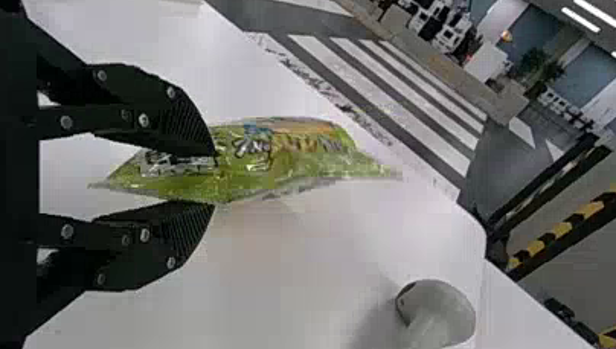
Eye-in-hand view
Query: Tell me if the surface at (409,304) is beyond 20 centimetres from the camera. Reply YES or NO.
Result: YES.
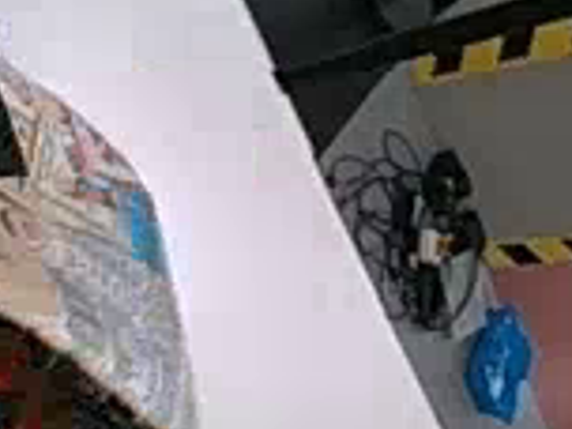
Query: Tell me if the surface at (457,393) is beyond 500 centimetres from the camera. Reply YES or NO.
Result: NO.
